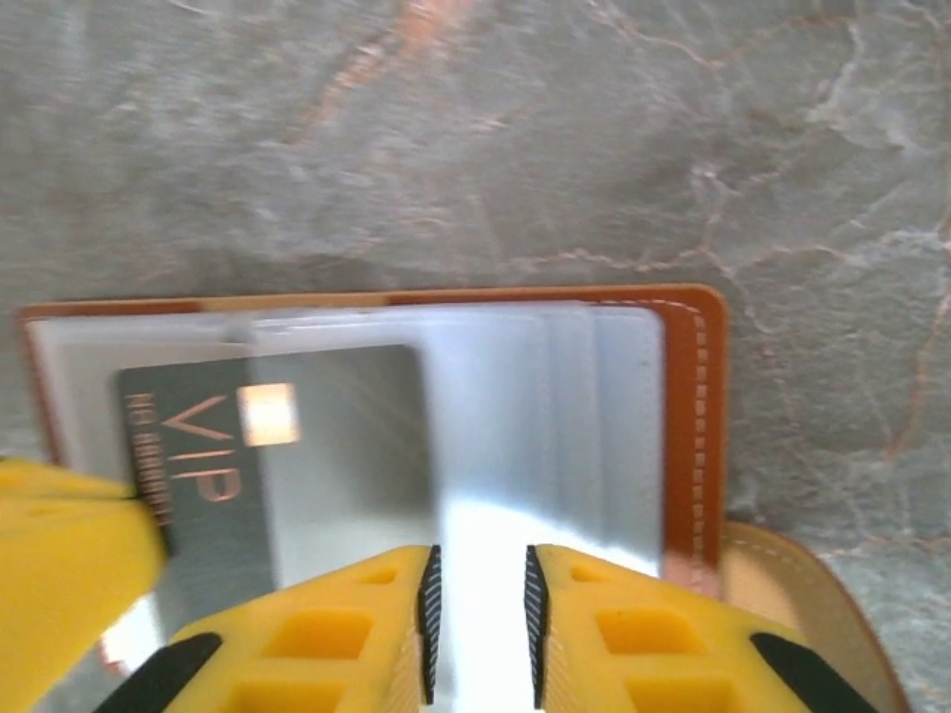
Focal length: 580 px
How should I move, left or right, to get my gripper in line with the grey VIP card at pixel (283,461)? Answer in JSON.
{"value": "left"}
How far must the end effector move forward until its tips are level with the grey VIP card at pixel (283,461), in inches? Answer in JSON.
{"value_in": 0.8}
